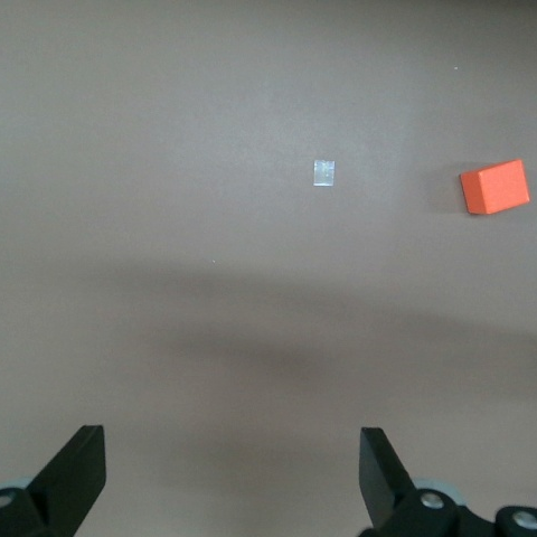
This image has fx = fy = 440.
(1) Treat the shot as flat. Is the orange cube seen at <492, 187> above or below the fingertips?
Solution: Above.
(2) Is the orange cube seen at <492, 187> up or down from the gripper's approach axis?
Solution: Up.
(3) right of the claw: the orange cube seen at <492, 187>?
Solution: Yep.
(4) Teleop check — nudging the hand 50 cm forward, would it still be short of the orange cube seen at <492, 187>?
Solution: Nope.
